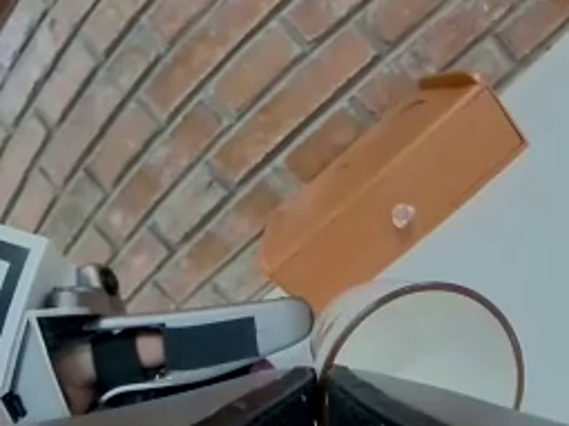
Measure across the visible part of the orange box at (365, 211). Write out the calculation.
Real size ≈ 23.9 cm
Opposite edges: (280, 287), (495, 96)
Size in pixels = sqrt((495 - 280)^2 + (287 - 96)^2) = 288 px
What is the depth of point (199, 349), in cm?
13.6
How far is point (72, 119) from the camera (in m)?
0.378
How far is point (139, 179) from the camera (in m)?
0.405
